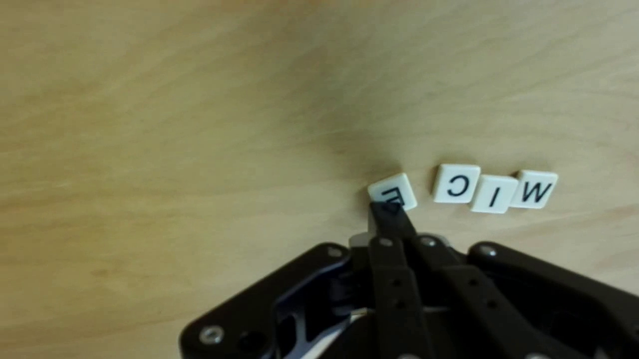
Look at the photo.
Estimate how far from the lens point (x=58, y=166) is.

0.150 m

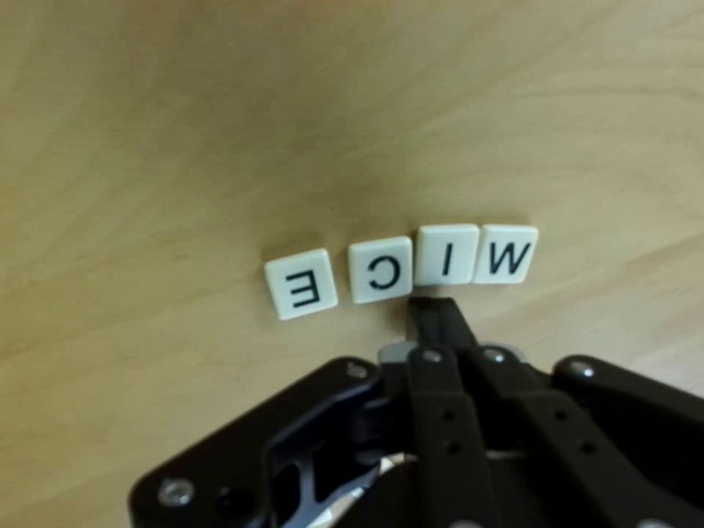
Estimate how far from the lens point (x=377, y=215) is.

0.153 m

